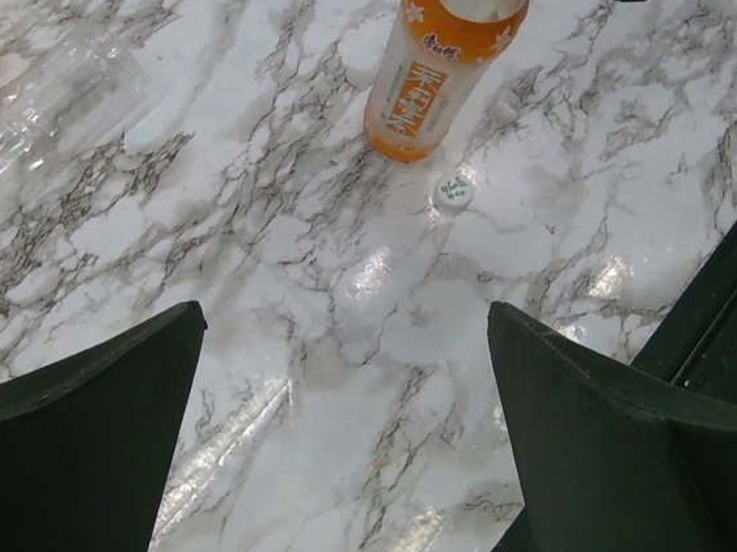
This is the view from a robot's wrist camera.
- Say the robot moves its gripper 0.1 meters forward in the direction it's pointing. Would the fingertips end up short of where they'd be level with the white cap at (453, 195)?
(a) No
(b) Yes
- b
- hey, quick one: if someone slid the white cap at (453, 195) over to the bottle, would it be getting closer to the camera or farther from it?
(a) closer
(b) farther
- a
- Down or up in the picture: which way must the white cap at (453, 195) go to end up at the bottle?
(a) down
(b) up
- b
- In which horizontal direction in the image should the gripper be moved to line up with the bottle?
(a) right
(b) left
- a
